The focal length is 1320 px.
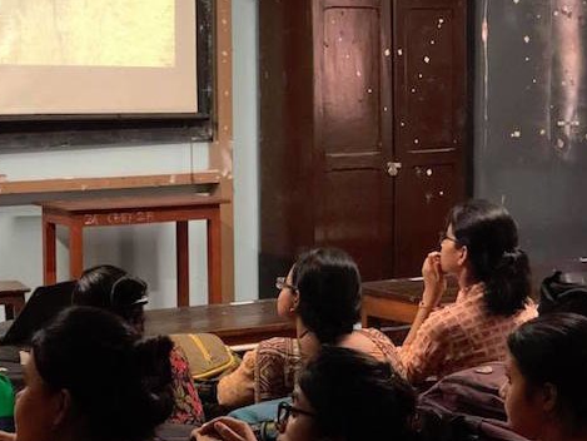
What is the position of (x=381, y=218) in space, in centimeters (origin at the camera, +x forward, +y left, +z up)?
(655, -43, 1)

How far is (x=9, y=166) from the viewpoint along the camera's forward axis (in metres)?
5.85

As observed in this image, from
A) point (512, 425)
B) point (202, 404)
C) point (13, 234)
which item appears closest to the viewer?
point (512, 425)

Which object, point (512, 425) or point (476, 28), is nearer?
point (512, 425)

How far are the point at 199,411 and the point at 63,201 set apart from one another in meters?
3.40

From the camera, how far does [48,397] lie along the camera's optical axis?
6.13 ft

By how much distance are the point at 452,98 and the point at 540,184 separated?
71 cm

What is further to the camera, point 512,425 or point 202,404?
point 202,404

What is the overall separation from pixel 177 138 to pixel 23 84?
34.2 inches

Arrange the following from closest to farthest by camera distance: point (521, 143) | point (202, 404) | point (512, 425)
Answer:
point (512, 425), point (202, 404), point (521, 143)

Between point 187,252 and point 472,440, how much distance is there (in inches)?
146

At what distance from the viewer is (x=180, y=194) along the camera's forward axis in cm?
638

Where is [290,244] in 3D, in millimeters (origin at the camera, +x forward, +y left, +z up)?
(6488, 12, -119)

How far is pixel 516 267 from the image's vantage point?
10.2 feet

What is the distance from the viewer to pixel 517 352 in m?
2.09

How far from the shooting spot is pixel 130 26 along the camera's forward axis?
20.0 feet

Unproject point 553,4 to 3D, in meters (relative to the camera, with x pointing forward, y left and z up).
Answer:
(6.97, -1.36, 1.13)

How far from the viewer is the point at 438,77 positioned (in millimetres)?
6712

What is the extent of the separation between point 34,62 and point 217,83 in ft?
3.15

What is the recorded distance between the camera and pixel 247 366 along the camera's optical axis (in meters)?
2.89

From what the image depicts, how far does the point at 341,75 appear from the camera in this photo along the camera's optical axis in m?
6.38

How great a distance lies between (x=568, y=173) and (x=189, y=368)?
465 cm
